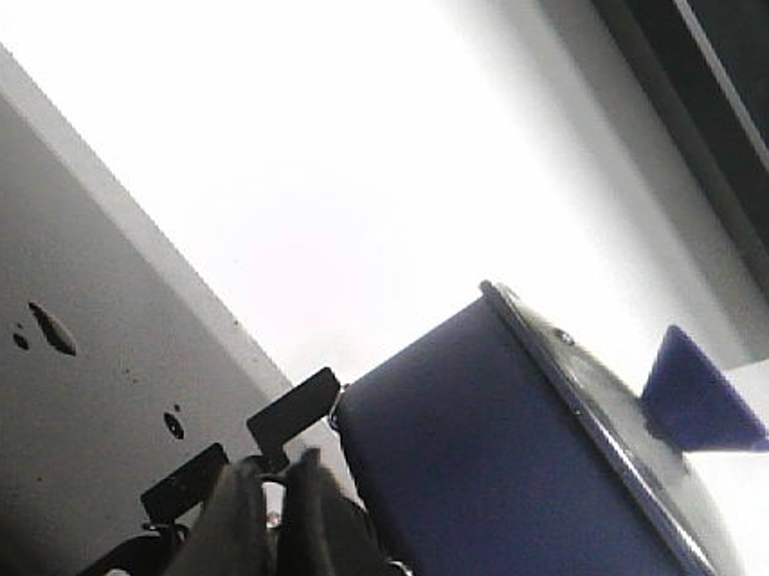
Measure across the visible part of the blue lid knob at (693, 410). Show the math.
Real size: about 3.4 cm
Endpoints: (663, 438), (727, 382)
Apparent size = sqrt((727 - 663)^2 + (438 - 382)^2) = 85 px
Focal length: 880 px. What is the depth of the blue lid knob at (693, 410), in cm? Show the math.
Distance from the camera = focal length * real size / apparent size = 880 * 3.4 / 85 = 35.2 cm
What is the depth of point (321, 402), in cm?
42.9
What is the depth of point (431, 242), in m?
0.621
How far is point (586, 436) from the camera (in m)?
0.297
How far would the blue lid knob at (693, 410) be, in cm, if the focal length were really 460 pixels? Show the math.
Distance from the camera = focal length * real size / apparent size = 460 * 3.4 / 85 = 18.4 cm
